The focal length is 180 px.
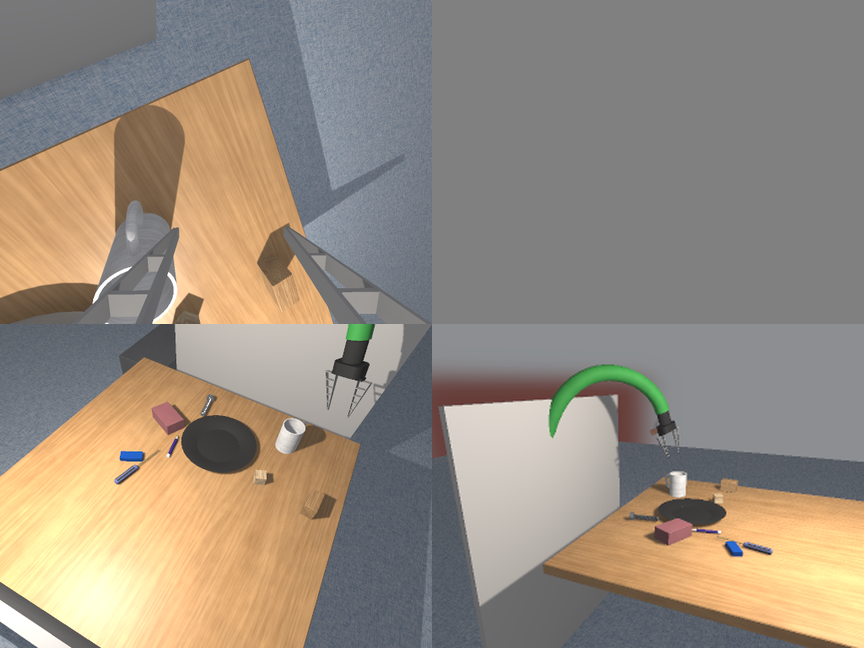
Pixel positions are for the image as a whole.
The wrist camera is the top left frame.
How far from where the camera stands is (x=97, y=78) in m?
0.722

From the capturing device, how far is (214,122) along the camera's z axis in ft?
0.774

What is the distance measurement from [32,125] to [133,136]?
778mm

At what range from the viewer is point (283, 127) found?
1026mm

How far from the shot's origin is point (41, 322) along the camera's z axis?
21.4cm

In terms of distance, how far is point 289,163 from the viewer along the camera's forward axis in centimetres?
109.8

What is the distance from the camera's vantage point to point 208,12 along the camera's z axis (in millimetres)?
783

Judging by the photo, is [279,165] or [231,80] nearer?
[231,80]

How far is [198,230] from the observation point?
0.266m

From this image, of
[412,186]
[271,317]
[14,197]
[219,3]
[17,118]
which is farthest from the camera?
[412,186]

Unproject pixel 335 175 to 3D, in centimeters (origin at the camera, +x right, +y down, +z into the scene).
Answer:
(79.9, 8.8, 123.4)

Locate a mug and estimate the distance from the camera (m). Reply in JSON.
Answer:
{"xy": [126, 259], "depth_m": 0.160}

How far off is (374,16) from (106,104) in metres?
1.484

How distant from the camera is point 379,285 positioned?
1.751 metres

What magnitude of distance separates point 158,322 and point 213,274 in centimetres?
10.9

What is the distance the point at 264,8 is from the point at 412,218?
211.2 centimetres

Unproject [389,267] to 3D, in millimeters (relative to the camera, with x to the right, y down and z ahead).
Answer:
(1635, 988, 1732)

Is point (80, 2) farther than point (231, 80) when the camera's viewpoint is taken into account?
Yes

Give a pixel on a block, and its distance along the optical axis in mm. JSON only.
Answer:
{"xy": [279, 281], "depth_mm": 275}
